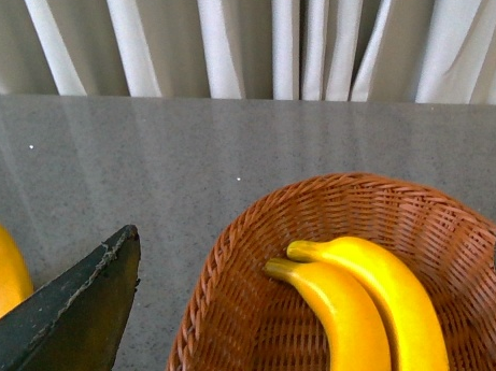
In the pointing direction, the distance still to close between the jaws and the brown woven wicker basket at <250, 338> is 12.3 centimetres.
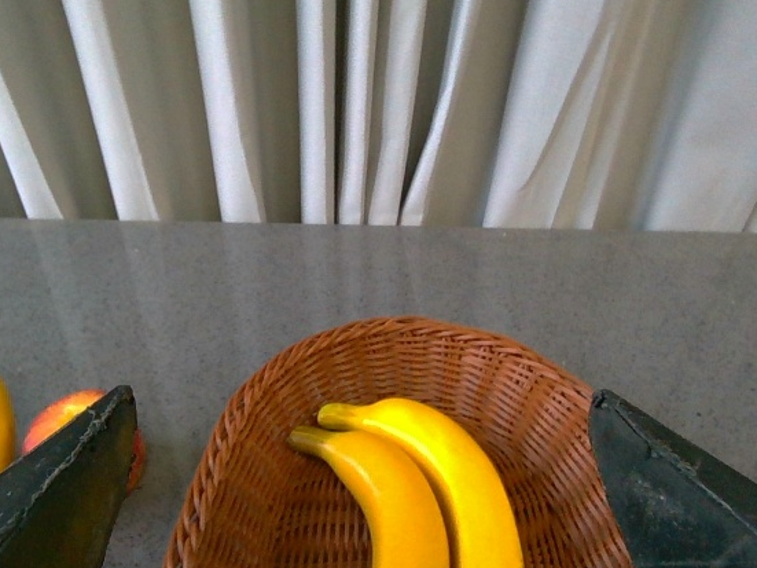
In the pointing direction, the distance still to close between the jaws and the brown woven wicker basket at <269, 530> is 12.1 centimetres.
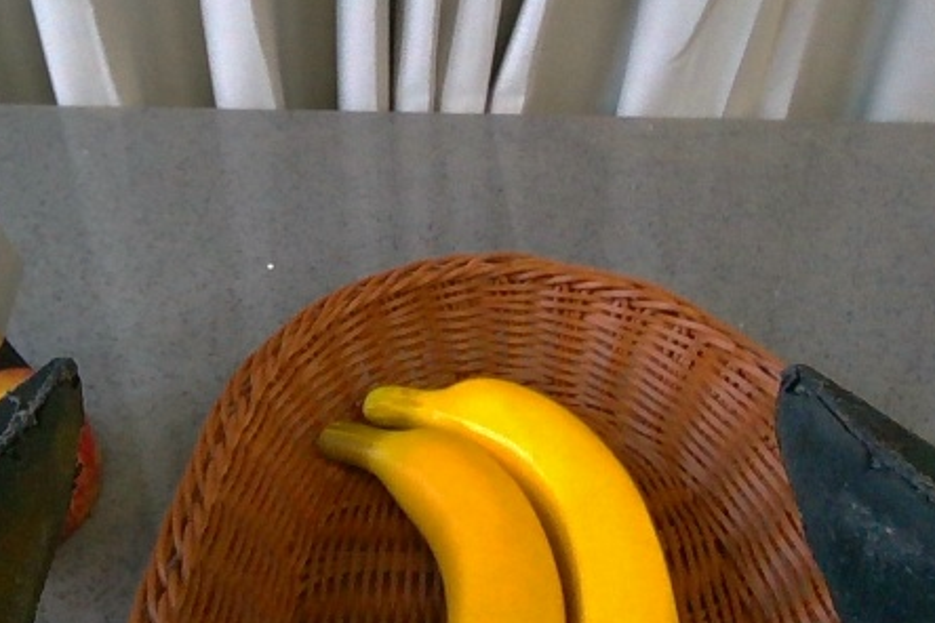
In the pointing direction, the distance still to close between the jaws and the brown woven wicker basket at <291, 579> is 12.1 centimetres.
